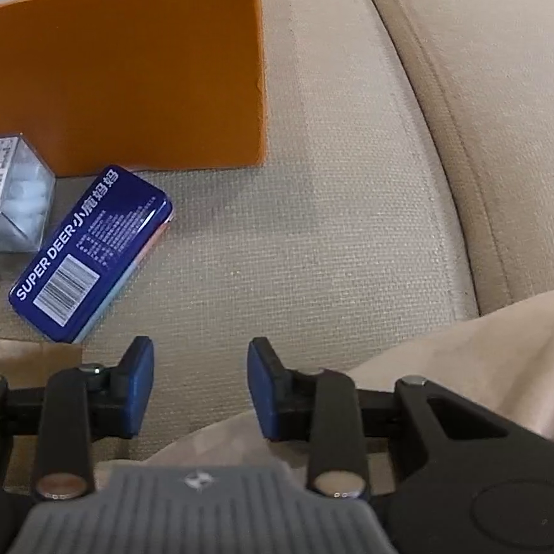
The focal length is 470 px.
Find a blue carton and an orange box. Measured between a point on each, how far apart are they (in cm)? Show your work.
Blue carton: at (92, 253), depth ≈ 20.9 cm
Orange box: at (78, 6), depth ≈ 14.6 cm
Gap in the image plane ≈ 8.9 cm
Depth gap = 20.9 - 14.6 = 6.3 cm
Straight-line distance = √(gap in the image plane² + depth gap²) = √(8.9² + 6.3²) = 10.9 cm
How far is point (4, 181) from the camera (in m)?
0.20
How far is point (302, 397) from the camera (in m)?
0.10
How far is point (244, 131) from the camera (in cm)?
21.3
